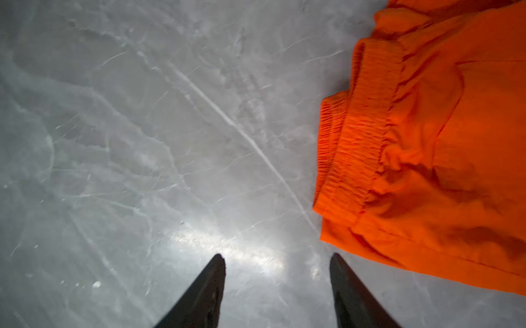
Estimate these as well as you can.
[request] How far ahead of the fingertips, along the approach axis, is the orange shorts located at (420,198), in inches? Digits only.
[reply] 3.6
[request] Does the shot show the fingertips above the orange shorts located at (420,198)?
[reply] no
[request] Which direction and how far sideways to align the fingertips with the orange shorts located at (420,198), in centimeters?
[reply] right: 15.4
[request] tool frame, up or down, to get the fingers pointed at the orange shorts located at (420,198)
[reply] down
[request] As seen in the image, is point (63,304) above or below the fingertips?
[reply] below
